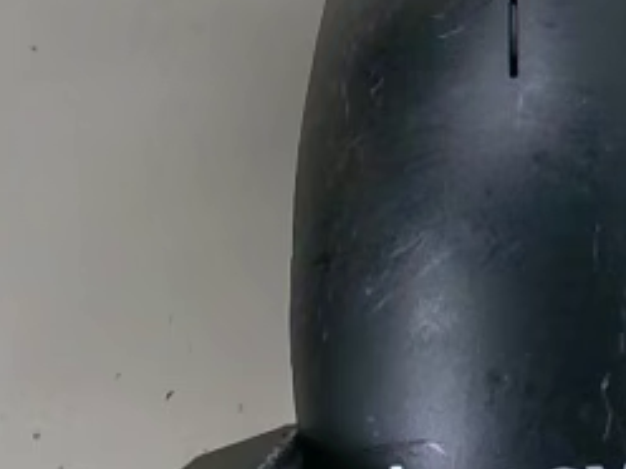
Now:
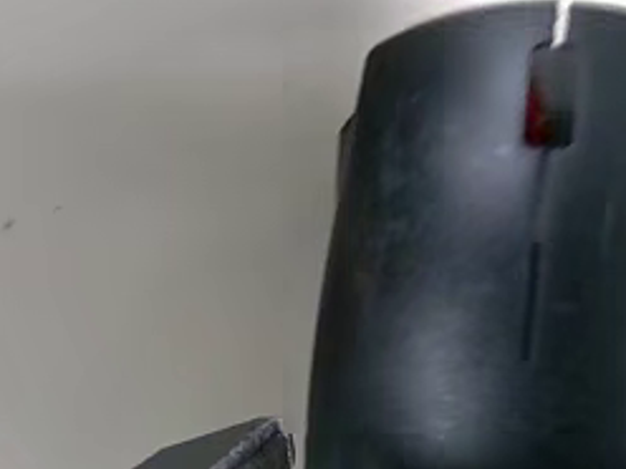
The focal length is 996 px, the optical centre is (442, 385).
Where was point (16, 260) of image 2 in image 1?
out of view
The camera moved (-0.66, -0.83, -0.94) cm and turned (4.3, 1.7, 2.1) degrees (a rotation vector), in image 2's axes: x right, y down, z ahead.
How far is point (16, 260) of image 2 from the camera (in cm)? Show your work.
Match in image 1: out of view, so can't triangulate
Depth ≈ 16.6 cm
